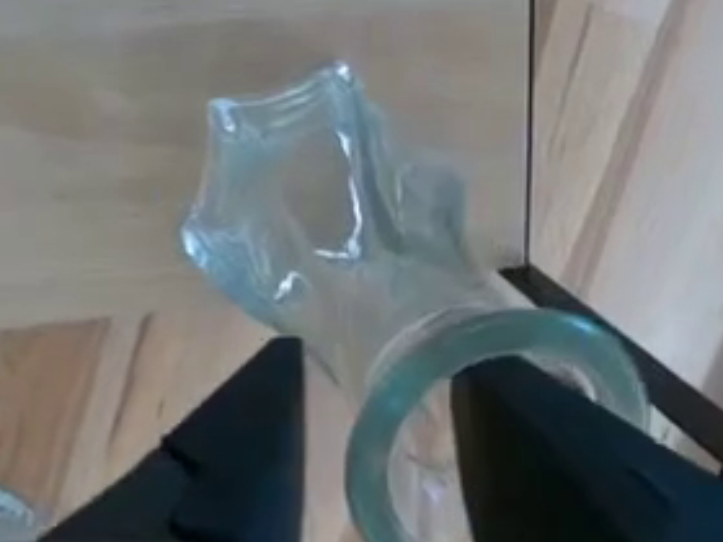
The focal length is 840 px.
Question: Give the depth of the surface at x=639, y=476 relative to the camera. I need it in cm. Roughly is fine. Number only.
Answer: 7

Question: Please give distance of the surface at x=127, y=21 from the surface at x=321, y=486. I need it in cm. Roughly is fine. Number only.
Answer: 18

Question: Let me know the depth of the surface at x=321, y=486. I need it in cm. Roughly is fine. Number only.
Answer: 30

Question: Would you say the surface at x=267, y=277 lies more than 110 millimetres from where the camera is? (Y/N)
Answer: Y

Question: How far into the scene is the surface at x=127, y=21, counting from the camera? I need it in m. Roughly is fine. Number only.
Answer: 0.19

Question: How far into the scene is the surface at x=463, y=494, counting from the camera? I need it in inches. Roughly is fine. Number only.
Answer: 4

